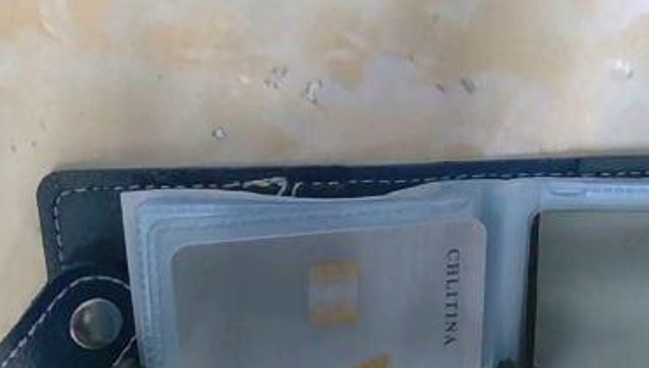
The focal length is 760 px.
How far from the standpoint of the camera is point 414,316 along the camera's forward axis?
13.8 cm

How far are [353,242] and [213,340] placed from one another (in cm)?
3.1

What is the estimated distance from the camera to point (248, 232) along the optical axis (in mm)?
131

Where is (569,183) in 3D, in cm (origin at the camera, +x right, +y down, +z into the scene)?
(4.6, 0.0, 14.2)

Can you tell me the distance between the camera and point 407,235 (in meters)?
0.14

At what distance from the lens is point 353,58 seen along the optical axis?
0.14 m

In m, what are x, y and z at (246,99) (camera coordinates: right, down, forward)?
(-0.014, -0.015, 0.142)

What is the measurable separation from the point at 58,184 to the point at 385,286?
0.210 feet

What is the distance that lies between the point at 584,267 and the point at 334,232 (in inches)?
1.93

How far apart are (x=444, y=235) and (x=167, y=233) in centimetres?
4.9

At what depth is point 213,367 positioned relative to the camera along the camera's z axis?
13.5cm

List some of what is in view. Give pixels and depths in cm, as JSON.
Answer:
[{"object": "card holder", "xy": [304, 184], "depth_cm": 14.5}]

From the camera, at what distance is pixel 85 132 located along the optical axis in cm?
14.4

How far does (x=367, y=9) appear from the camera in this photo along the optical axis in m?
0.14

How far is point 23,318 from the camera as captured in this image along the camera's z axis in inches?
5.76
